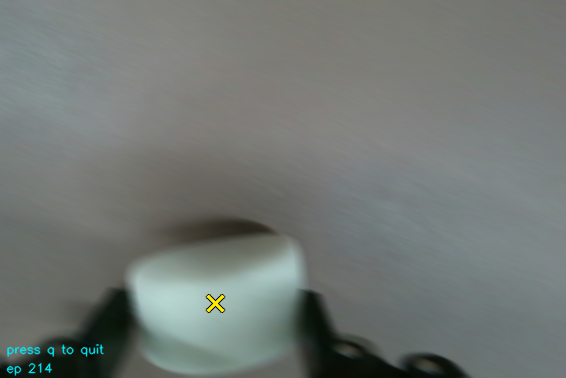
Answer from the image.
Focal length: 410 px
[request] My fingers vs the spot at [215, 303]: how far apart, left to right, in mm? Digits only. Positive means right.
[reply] 3
